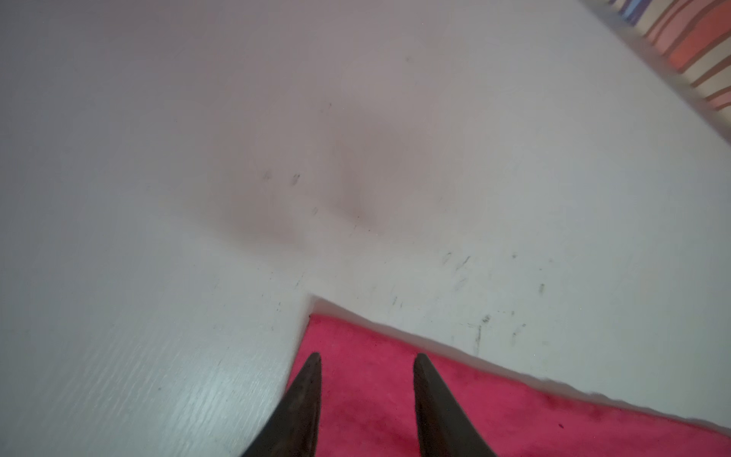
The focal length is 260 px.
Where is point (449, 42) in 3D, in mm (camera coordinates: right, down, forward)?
(48, -99, 150)

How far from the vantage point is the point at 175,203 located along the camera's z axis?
0.401 ft

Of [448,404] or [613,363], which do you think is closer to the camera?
[448,404]

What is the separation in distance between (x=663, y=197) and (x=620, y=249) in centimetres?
5.3

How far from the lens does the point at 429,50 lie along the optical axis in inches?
5.79

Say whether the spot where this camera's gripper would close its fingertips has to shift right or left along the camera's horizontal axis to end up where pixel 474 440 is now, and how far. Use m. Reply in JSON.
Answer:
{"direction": "right", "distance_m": 0.025}

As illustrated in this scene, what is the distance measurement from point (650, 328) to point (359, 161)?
0.239 metres

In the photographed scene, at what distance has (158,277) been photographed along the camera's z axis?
121mm

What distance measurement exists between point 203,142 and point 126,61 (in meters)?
0.046

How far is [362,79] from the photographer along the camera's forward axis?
139 millimetres

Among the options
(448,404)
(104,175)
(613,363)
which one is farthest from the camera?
(613,363)

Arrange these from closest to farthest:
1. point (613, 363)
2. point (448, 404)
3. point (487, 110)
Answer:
point (448, 404) → point (487, 110) → point (613, 363)

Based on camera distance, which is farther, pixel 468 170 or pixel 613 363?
pixel 613 363

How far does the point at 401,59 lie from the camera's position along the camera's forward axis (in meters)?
0.144

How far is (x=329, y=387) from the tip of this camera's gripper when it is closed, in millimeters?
57

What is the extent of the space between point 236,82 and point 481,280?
0.170 m

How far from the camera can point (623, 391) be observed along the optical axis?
0.183 metres

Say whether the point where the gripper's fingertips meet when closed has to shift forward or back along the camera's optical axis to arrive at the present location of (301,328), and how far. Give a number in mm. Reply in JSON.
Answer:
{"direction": "forward", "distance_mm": 41}

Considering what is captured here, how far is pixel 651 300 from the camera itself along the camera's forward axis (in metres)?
0.186

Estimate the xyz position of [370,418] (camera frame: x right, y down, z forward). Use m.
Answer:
(0.002, 0.101, 0.143)

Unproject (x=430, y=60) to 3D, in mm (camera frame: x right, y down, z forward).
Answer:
(36, -88, 147)

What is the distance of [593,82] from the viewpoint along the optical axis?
0.562 feet

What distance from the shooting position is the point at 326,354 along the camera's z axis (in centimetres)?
13.5

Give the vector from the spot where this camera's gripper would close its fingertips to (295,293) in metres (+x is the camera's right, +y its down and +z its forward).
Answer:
(-0.037, -0.017, 0.040)

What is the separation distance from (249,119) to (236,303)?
0.283 feet

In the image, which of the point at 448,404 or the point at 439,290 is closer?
the point at 448,404

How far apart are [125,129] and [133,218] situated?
0.038 meters
